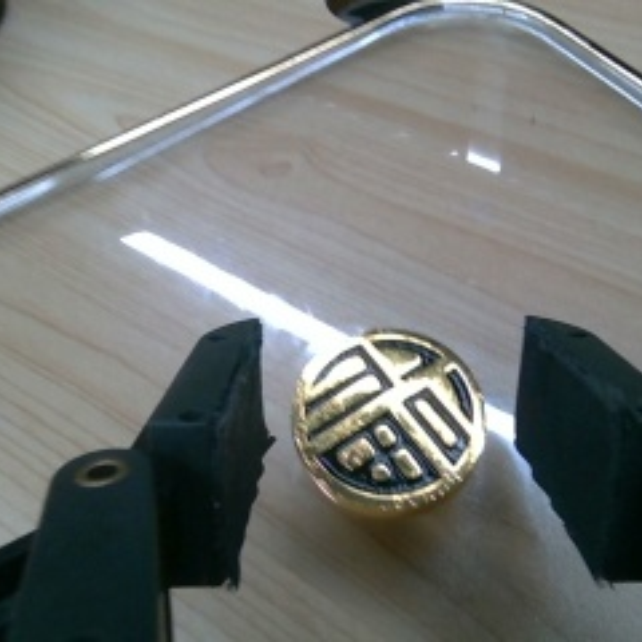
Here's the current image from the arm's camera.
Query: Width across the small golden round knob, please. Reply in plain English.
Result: The breadth of the small golden round knob is about 3.3 cm.
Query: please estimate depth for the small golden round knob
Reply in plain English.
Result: The distance from the camera to the small golden round knob comes out to 10.2 cm.
